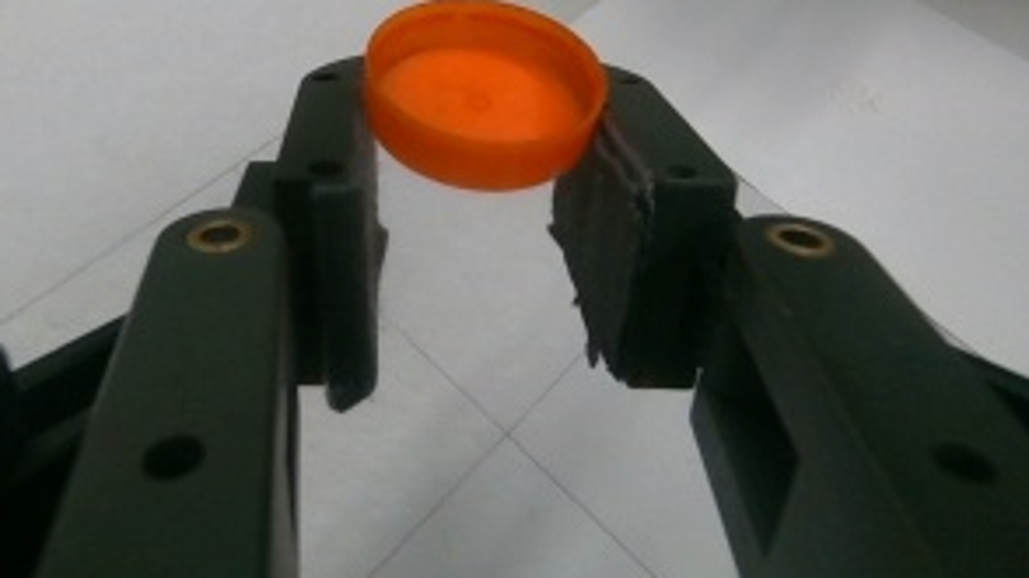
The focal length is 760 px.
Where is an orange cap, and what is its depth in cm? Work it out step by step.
Position in the image: (484, 82)
Endpoints: (365, 94), (603, 94)
Apparent size = 603 − 365 = 238 px
Real size ≈ 3.3 cm
Distance = focal length × real size ÷ apparent size = 760 × 3.3 ÷ 238 = 10.5 cm
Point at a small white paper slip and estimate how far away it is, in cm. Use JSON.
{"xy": [897, 131], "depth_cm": 20.8}
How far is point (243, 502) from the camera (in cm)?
5.0
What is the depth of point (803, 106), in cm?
21.2
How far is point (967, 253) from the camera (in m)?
0.19
